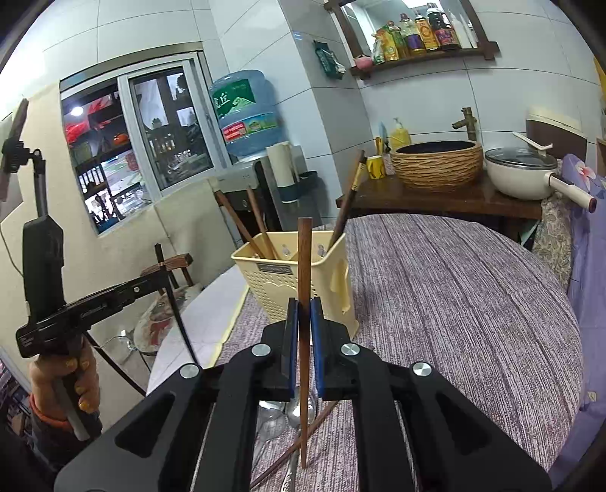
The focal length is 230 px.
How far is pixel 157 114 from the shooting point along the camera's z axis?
2.845 feet

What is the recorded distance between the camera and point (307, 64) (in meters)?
0.75

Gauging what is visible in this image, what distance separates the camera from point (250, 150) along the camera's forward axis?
3.038 feet

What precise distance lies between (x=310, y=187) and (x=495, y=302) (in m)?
0.79

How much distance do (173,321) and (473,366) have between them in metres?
0.79

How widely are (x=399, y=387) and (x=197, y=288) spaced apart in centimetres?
90.5

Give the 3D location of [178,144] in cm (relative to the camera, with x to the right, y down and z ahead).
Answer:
(-62.8, -51.4, 98.3)

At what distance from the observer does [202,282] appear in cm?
107.4

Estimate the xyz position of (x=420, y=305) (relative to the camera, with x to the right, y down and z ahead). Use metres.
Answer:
(0.183, 0.094, 0.321)

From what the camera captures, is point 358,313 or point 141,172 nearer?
point 358,313

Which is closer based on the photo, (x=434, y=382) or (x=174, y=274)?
(x=434, y=382)

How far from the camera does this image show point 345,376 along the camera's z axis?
69 mm

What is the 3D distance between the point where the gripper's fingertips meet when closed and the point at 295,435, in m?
0.19

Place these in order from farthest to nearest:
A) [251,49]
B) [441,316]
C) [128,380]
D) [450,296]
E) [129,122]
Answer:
1. [251,49]
2. [129,122]
3. [128,380]
4. [450,296]
5. [441,316]

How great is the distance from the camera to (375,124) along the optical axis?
108.1 centimetres

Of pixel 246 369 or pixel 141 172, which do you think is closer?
pixel 246 369

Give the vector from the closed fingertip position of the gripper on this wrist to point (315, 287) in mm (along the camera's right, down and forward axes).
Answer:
(13, 9, 117)

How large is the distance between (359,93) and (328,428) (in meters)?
1.33

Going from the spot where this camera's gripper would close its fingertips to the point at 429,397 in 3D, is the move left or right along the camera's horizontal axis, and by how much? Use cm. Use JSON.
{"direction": "right", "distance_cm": 3.7}

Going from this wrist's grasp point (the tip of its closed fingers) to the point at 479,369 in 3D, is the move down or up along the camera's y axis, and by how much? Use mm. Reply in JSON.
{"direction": "down", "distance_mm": 113}

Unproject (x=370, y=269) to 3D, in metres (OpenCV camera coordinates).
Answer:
(0.134, 0.048, 0.446)

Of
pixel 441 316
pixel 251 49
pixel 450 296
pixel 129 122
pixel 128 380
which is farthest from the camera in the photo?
pixel 251 49

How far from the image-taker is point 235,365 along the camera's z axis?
0.229 feet

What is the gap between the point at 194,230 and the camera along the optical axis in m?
1.03

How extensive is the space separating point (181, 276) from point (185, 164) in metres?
0.56

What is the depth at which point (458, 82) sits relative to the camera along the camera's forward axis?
2.193 ft

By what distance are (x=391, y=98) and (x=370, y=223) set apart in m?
0.79
